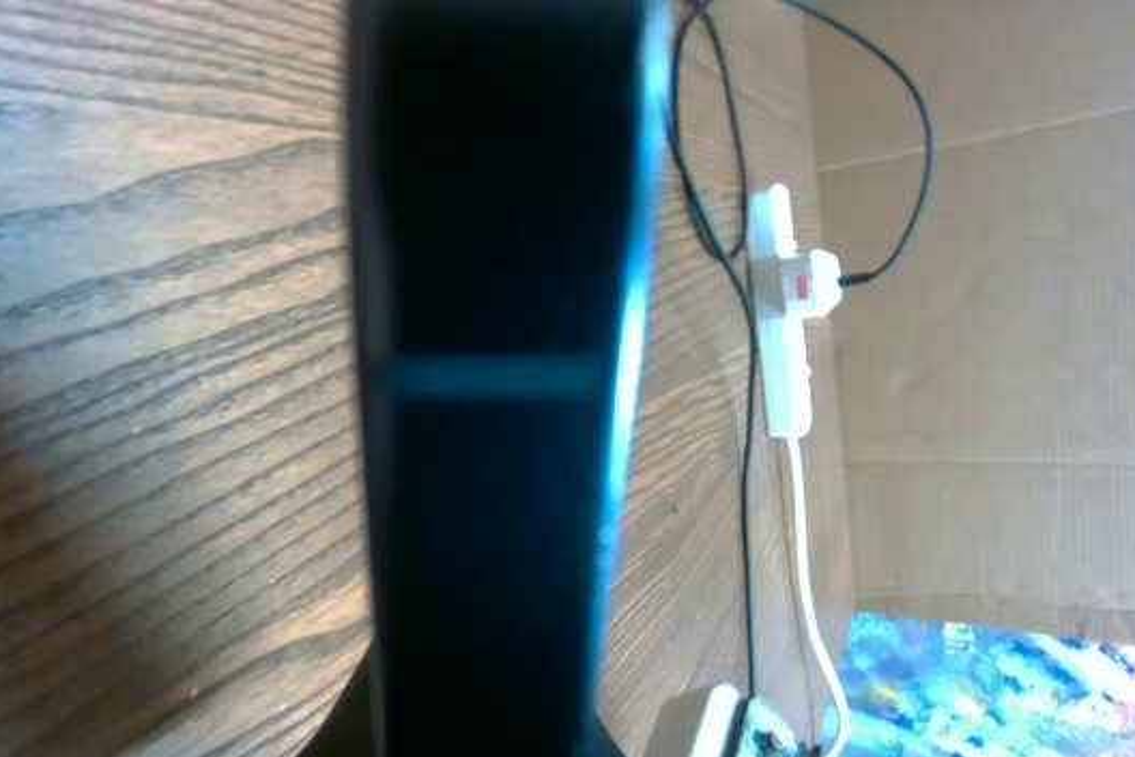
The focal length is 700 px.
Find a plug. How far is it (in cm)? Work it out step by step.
Location: (796, 280)
Opposite edges: (787, 191), (810, 422)
Size in pixels = √((810 - 787)² + (422 - 191)²) = 232 px
Physical size ≈ 19.5 cm
Depth = focal length × physical size / size in pixels = 700 × 19.5 / 232 = 58.8 cm
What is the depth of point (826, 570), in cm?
75.0
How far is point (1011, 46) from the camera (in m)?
0.754
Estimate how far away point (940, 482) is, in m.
0.882
